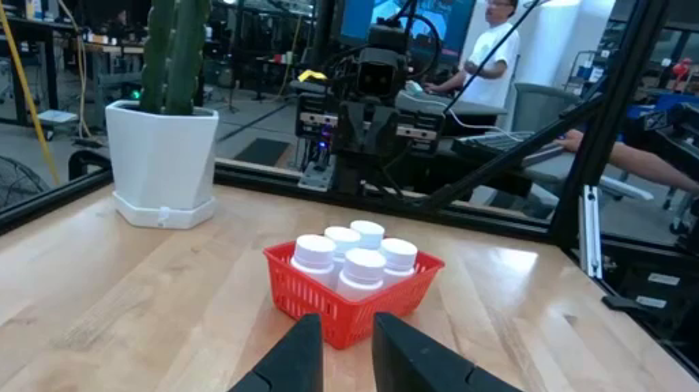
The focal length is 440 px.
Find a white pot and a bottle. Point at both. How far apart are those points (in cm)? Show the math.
White pot: at (158, 143), depth ≈ 50.9 cm
Bottle: at (361, 283), depth ≈ 38.1 cm
Gap across the image ≈ 26.6 cm
Depth gap = 50.9 - 38.1 = 12.8 cm
Distance = √(gap across the image² + depth gap²) = √(26.6² + 12.8²) = 29.5 cm
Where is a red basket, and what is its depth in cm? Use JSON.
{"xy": [304, 297], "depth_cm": 38.5}
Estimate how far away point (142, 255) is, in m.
0.487
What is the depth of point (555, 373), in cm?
39.4
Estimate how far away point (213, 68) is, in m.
5.139
